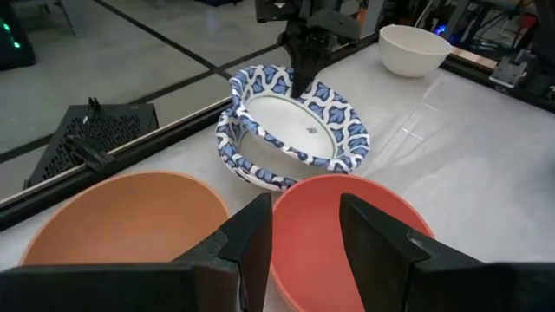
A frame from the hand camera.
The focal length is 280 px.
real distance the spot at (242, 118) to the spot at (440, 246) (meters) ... 0.21
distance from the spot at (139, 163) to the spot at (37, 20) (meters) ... 2.71
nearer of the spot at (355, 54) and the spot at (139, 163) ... spot at (139, 163)
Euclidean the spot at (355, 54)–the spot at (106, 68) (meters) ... 1.76
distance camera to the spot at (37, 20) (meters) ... 2.16
